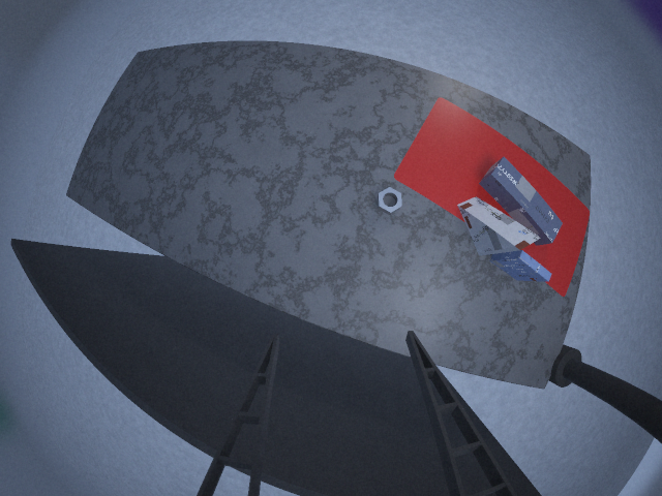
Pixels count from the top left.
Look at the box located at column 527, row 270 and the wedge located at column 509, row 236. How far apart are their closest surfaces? Approx. 0.9 centimeters
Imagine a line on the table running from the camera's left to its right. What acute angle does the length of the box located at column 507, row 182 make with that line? Approx. 43°
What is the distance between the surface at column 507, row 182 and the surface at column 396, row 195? Approx. 20.2 centimeters
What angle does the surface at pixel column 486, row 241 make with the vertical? Approx. 0°
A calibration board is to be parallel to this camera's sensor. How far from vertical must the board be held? Approx. 83°
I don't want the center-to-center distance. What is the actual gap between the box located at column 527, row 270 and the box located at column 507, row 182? Approx. 7.0 centimeters
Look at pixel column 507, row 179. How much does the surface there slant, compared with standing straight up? Approx. 90°
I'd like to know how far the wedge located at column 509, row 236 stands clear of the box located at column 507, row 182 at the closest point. Approx. 2.5 centimeters
